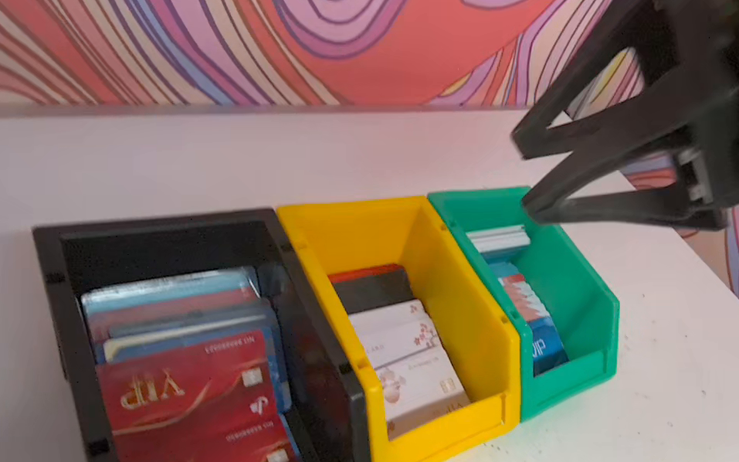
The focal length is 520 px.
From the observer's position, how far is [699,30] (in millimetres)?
164

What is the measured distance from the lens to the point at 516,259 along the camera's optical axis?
0.492 metres

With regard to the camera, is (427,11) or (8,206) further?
(427,11)

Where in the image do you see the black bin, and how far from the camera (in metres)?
(82,250), 0.335 metres

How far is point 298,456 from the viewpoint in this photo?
332mm

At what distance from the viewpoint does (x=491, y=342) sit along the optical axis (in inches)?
14.23

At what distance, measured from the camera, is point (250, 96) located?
2.013ft

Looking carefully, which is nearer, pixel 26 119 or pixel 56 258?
pixel 56 258

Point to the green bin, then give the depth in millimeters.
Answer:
(571, 297), 442 millimeters

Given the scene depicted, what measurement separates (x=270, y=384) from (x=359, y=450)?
0.085 meters

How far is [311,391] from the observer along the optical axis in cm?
33.2

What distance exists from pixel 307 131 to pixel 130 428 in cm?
33.9

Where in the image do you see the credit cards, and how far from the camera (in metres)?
[194,410], 0.332 metres

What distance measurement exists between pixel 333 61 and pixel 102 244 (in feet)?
1.189

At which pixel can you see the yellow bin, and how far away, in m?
(443,441), 0.322 m

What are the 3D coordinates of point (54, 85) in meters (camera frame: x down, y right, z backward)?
(-0.105, -0.245, -0.527)

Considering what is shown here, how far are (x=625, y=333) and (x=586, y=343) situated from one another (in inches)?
4.03

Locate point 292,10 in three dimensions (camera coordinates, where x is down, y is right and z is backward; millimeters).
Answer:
(-197, -65, -574)

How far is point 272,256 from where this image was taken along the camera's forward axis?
14.33 inches

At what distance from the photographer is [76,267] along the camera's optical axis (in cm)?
33.9

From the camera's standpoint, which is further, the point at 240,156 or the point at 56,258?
the point at 240,156
